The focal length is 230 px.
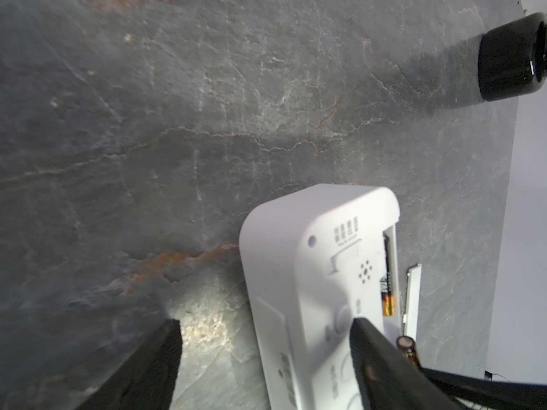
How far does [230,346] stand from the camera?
121mm

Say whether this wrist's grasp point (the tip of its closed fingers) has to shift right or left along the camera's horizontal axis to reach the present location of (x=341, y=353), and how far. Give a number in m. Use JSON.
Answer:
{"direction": "right", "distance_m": 0.033}

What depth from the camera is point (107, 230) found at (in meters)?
0.084

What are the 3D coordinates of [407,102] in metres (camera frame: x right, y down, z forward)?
(0.121, -0.088, 0.217)

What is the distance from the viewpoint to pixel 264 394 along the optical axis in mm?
138

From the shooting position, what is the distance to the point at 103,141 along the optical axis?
0.081 metres

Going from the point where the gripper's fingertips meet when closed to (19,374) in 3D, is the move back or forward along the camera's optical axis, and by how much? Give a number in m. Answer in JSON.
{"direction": "back", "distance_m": 0.023}

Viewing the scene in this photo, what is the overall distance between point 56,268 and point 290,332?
87 mm

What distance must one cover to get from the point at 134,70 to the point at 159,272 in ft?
0.252

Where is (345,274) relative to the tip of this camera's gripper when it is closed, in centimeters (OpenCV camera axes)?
(3.4, -2.3, 0.0)

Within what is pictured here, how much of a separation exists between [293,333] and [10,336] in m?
0.095

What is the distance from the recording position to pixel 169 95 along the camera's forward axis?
0.094 m

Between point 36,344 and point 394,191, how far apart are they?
24.2 cm

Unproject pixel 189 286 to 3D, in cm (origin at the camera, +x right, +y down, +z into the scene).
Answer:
(-3.9, 3.5, 10.5)

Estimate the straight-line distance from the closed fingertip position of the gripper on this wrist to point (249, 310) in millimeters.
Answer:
33

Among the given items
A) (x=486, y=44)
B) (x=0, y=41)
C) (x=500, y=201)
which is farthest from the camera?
(x=500, y=201)

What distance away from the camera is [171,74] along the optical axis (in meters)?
0.094

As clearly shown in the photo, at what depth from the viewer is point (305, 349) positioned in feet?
0.285

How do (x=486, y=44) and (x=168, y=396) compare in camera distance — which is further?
(x=486, y=44)

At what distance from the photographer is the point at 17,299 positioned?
71mm

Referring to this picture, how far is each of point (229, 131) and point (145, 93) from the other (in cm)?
3.8

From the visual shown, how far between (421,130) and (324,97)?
5.73 inches

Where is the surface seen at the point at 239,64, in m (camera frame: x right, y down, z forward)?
(-0.017, -0.065, 0.112)

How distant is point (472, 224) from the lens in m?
0.369

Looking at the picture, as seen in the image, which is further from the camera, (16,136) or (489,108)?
(489,108)

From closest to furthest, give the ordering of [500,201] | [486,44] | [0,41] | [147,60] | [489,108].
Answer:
[0,41]
[147,60]
[486,44]
[489,108]
[500,201]

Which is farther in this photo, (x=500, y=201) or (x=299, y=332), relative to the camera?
(x=500, y=201)
